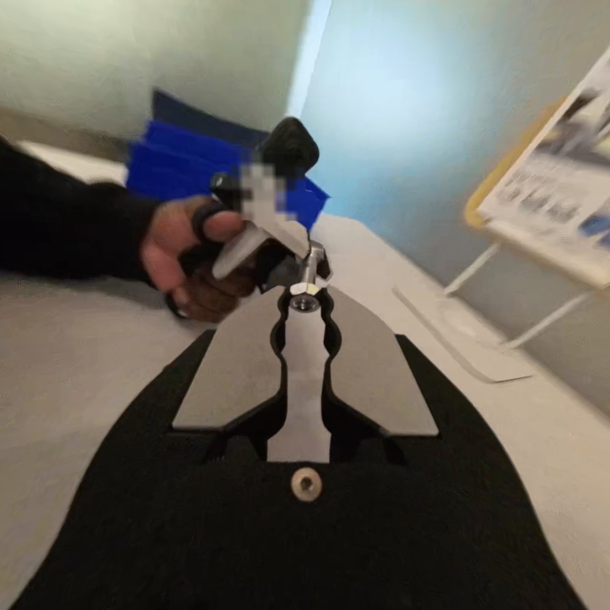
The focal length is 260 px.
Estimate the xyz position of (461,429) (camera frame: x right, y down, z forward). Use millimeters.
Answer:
(38, 30, 62)

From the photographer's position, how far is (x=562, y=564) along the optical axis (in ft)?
0.605

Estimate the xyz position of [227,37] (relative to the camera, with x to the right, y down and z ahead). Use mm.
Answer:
(-294, -1006, 963)

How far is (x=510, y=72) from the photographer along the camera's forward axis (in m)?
0.484

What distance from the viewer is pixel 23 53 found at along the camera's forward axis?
31.04 inches

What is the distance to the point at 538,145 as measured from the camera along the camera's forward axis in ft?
1.335

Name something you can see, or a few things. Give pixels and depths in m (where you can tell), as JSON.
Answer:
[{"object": "white wire stand", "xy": [473, 269]}, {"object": "flat white card", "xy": [462, 349], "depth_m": 0.373}, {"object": "broad white table", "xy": [82, 346], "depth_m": 0.185}, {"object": "threaded shank", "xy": [308, 267], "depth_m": 0.137}, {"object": "silver hex nut", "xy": [304, 304], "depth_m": 0.130}, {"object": "black sleeve", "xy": [66, 224], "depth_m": 0.202}]

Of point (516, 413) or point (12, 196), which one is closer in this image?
point (12, 196)

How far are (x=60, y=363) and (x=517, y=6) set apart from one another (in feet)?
2.839

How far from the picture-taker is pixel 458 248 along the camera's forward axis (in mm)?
569

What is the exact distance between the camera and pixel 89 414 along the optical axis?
0.504ft

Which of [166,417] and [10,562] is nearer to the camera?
[166,417]

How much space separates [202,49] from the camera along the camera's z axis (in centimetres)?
95.5

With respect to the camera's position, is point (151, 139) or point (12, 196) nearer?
point (12, 196)

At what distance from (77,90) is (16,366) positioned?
4.018 ft

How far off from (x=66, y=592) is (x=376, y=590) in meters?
0.045

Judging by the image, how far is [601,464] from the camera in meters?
0.287

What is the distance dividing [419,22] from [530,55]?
35.5 centimetres
